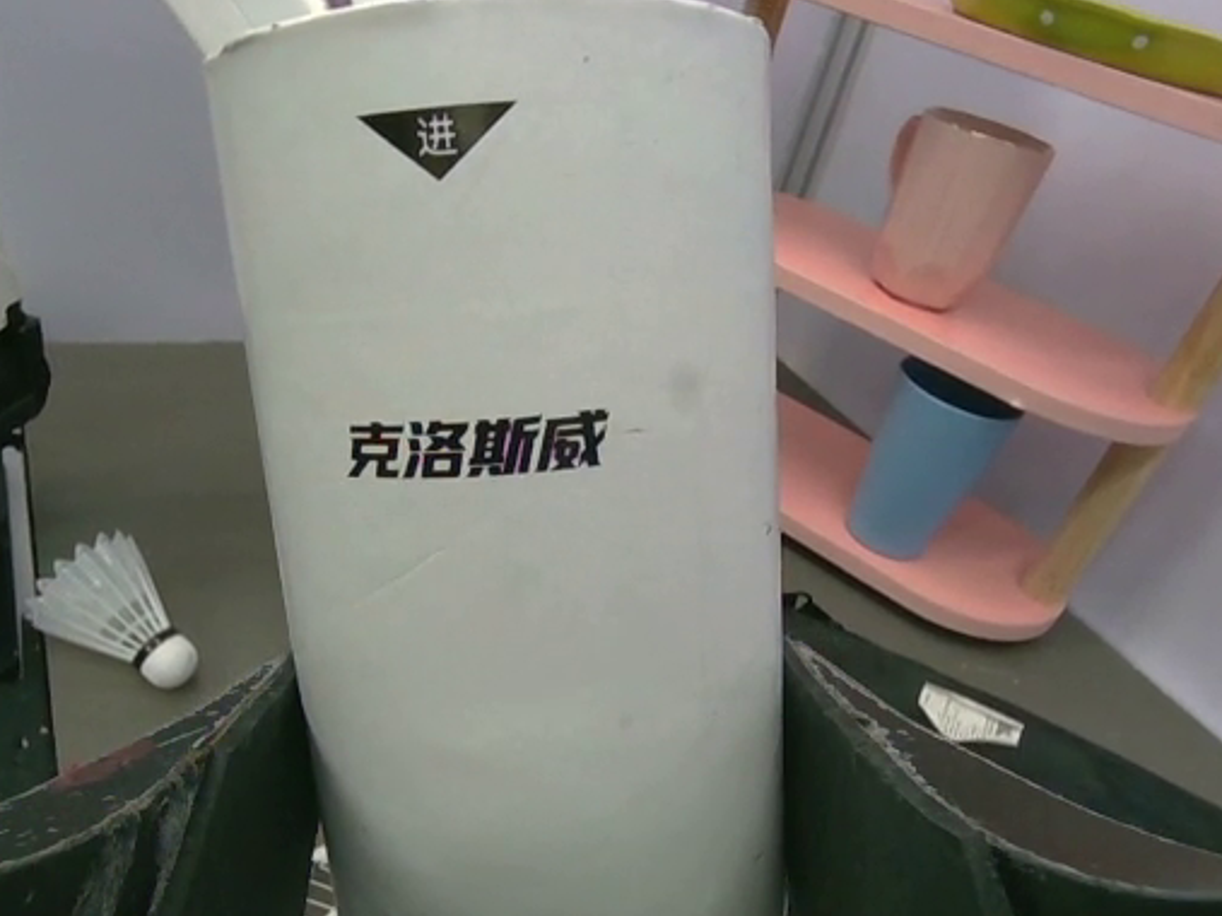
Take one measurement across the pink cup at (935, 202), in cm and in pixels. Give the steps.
Real size ≈ 8.1 cm
Edge pixels: (892, 181), (1006, 238)
Size in pixels = sqrt((1006 - 892)^2 + (238 - 181)^2) = 127 px
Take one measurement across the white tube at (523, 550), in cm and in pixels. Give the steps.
Real size ≈ 5.7 cm
Edge pixels: (278, 556), (777, 544)
Size in pixels = sqrt((777 - 278)^2 + (556 - 544)^2) = 499 px
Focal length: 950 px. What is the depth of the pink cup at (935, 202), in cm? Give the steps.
Distance from the camera = focal length * real size / size in pixels = 950 * 8.1 / 127 = 60.6 cm
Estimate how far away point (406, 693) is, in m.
0.10
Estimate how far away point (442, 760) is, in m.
0.10
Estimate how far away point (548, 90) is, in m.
0.08
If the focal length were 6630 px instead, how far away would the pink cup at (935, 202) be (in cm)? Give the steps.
Distance from the camera = focal length * real size / size in pixels = 6630 * 8.1 / 127 = 422.9 cm
